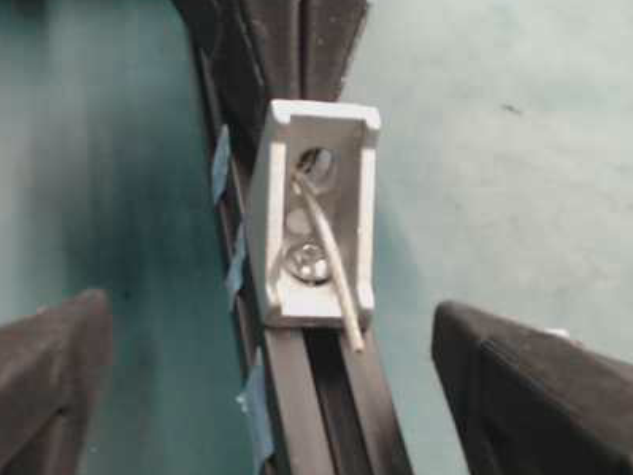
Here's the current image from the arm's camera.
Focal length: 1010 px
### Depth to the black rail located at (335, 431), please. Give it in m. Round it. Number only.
0.16

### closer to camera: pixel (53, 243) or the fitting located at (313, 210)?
fitting located at (313, 210)

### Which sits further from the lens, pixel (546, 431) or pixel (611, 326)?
pixel (611, 326)

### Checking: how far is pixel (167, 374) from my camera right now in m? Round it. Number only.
0.21

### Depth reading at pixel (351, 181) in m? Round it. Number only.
0.18

